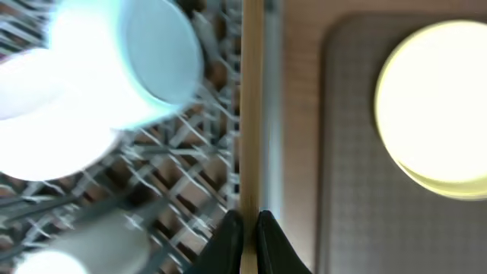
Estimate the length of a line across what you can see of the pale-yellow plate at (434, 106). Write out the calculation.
Actual span ~ 18.7 cm
Edge pixels: (430, 25), (430, 190)
Span in the image = 190 - 25 = 165 px
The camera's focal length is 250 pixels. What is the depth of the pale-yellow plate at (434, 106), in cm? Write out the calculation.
Distance from the camera = focal length * actual span / span in the image = 250 * 18.7 / 165 = 28.3 cm
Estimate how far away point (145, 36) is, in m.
0.171
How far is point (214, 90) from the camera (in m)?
0.272
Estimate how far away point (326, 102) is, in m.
0.279
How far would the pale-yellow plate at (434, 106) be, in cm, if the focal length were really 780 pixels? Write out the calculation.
Distance from the camera = focal length * actual span / span in the image = 780 * 18.7 / 165 = 88.4 cm
